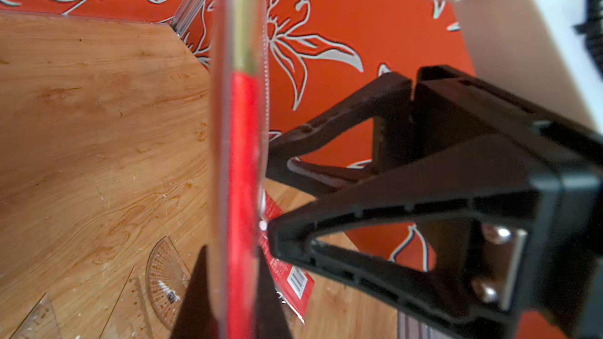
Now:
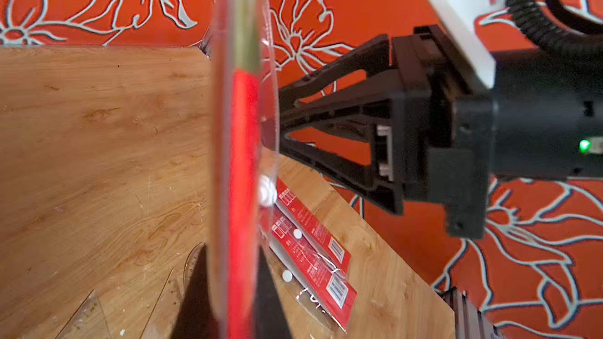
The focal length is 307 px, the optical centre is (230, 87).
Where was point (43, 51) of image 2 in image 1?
out of view
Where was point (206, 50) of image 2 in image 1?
[177, 28]
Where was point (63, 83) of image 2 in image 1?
[14, 56]
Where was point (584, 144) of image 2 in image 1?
moved
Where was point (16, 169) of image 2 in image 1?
out of view
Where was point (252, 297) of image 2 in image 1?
on the gripper
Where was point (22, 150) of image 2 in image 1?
out of view
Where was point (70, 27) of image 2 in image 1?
out of view
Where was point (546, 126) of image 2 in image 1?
moved
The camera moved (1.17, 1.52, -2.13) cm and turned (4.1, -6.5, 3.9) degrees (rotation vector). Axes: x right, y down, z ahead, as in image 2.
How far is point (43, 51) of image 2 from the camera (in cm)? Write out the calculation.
Same point in image 1: out of view, so can't triangulate
Depth by eye ≈ 47.8 cm
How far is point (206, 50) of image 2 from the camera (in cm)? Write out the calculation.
Same point in image 1: (177, 28)
Lens distortion: small
Without the rotation = (177, 28) rotated by (-4.1, 6.5, -3.9) degrees = (210, 54)
Parallax in x = 210 − 206 = 4 px, too small to triangulate
Depth by eye ≈ 83.5 cm
